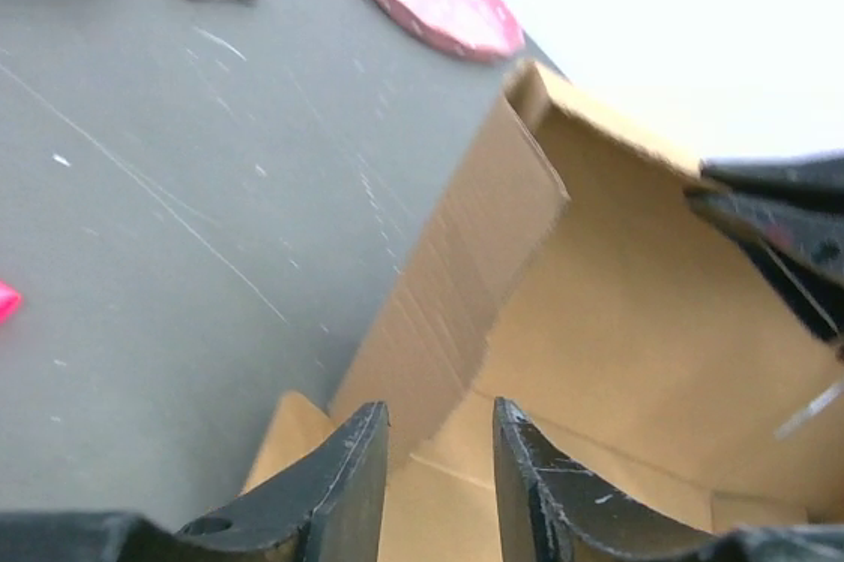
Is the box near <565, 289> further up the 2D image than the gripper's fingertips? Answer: Yes
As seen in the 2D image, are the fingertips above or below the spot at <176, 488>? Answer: Above
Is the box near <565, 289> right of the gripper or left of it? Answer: Right
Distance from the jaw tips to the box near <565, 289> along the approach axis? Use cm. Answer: 13.6 centimetres
